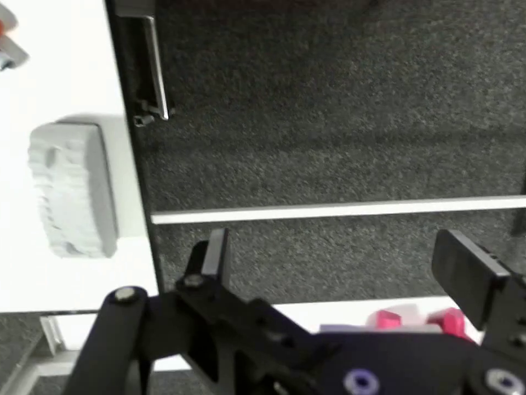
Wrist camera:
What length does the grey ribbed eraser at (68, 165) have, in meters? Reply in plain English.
Measured along its longest side, the grey ribbed eraser at (68, 165) is about 0.128 m.
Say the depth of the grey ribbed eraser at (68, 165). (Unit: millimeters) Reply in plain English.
From the viewpoint of this photo, the grey ribbed eraser at (68, 165) is 329 mm away.
